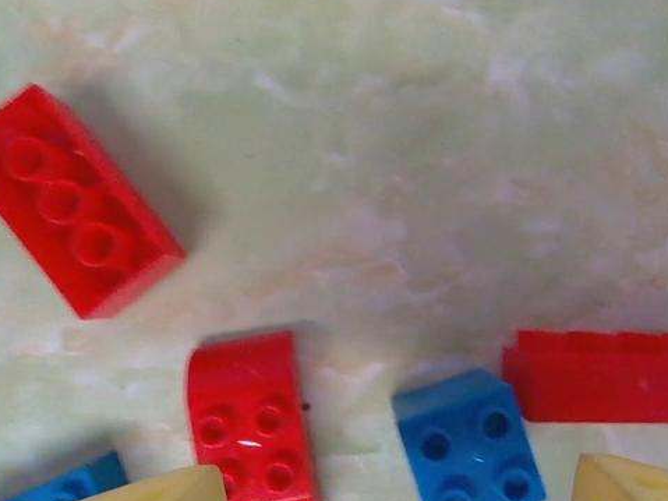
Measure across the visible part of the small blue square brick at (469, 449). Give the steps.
Actual size ≈ 3.2 cm
Opposite edges: (410, 469), (526, 431)
Apparent size = √((526 - 410)² + (469 - 431)²) = 122 px
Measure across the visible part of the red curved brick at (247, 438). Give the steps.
Actual size ≈ 3.2 cm
Opposite edges: (194, 448), (307, 428)
Apparent size = √((307 - 194)² + (448 - 428)²) = 115 px
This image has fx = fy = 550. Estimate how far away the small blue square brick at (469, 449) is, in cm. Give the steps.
Distance from the camera = focal length · actual size / apparent size = 550 · 3.2 / 122 = 14.4 cm
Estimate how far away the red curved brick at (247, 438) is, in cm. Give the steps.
Distance from the camera = focal length · actual size / apparent size = 550 · 3.2 / 115 = 15.3 cm
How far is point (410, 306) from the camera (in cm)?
18.0
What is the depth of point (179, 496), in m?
0.077
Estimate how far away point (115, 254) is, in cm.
15.5
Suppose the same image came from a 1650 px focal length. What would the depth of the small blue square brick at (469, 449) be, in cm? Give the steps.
Distance from the camera = focal length · actual size / apparent size = 1650 · 3.2 / 122 = 43.3 cm
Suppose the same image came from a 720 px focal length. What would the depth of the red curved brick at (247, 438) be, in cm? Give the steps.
Distance from the camera = focal length · actual size / apparent size = 720 · 3.2 / 115 = 20.0 cm
